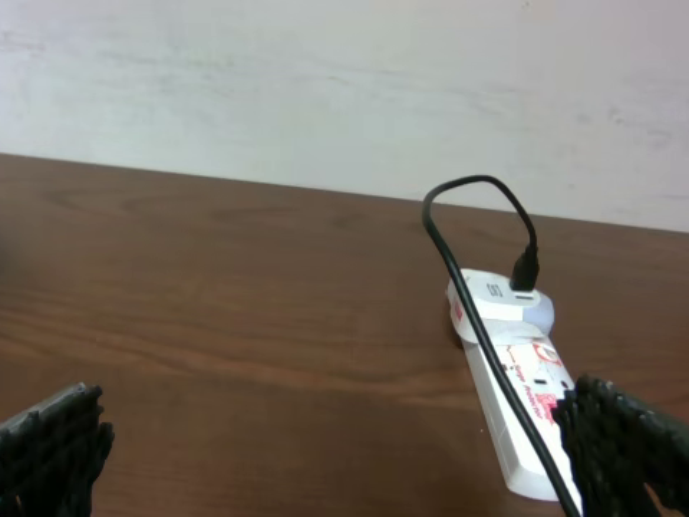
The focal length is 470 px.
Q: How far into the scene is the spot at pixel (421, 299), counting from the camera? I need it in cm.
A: 42.7
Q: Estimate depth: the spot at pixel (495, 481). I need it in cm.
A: 27.9
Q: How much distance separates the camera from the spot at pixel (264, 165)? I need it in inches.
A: 23.6
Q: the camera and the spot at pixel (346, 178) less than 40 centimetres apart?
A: no
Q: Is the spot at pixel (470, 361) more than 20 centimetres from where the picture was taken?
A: yes
